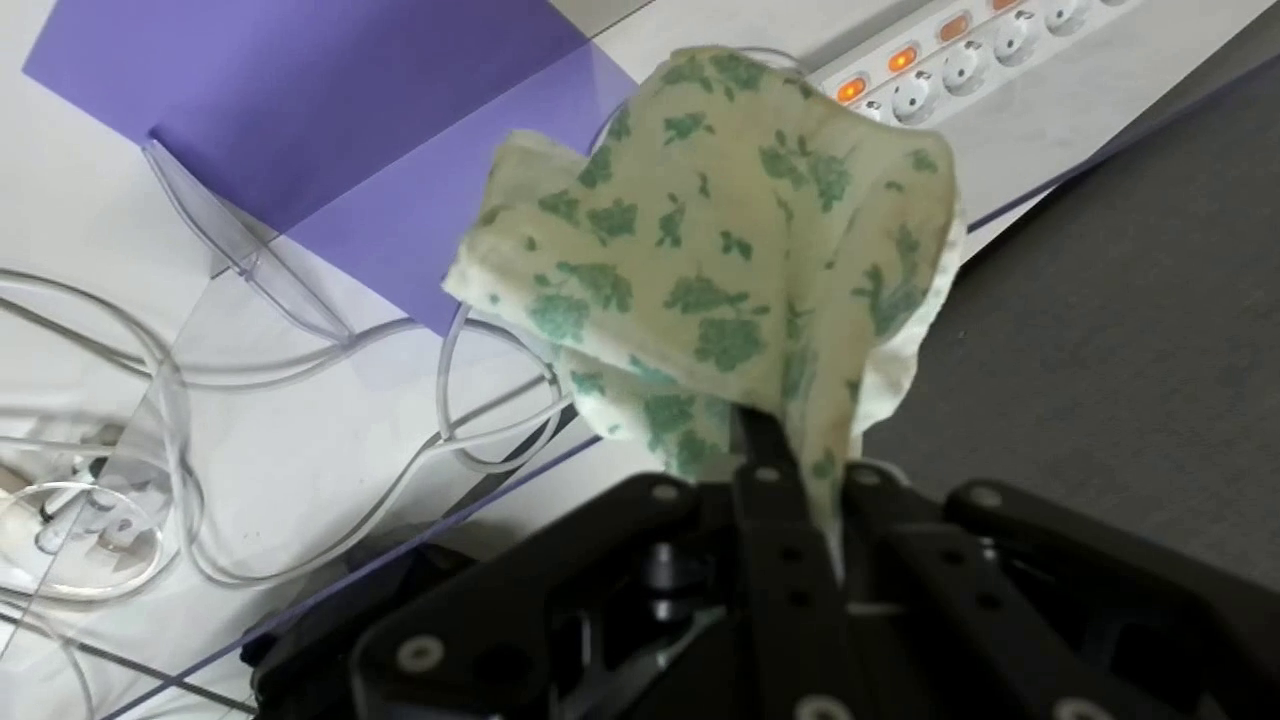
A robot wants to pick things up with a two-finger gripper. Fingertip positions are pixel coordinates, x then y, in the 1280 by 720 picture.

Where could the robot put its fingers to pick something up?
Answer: [[197, 255], [257, 227]]

